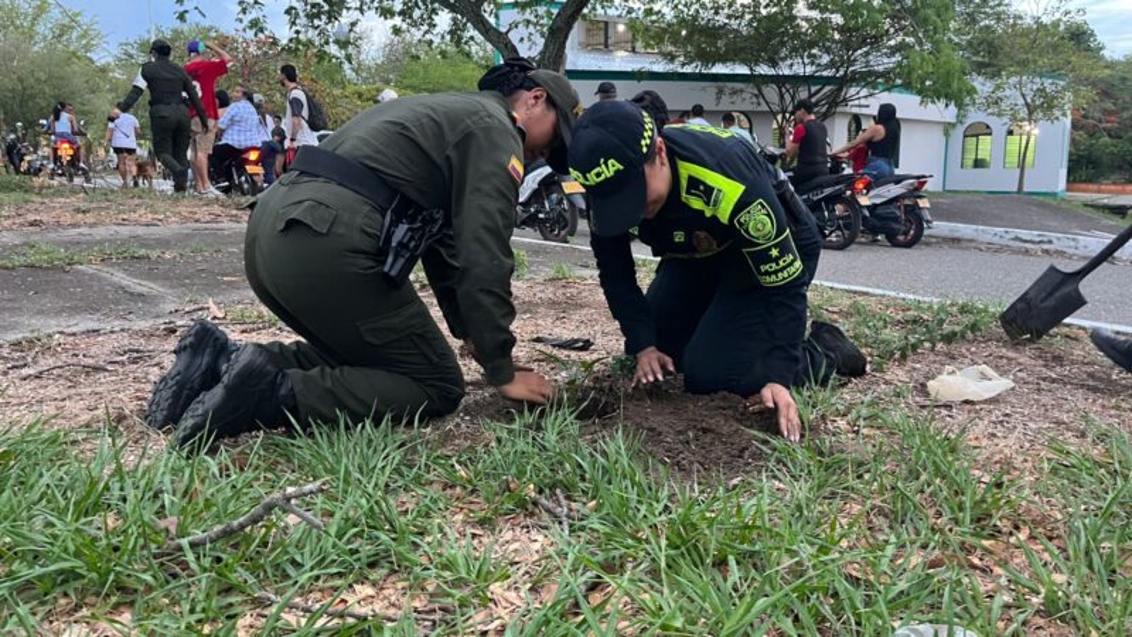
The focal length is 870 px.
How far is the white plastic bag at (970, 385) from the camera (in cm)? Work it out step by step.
Opposite edges: (926, 388), (1013, 382)
Real size: about 32.2 cm
Apparent size = sqrt((1013 - 926)^2 + (388 - 382)^2) = 87 px
Distance from the camera = focal length * real size / apparent size = 870 * 32.2 / 87 = 322.0 cm
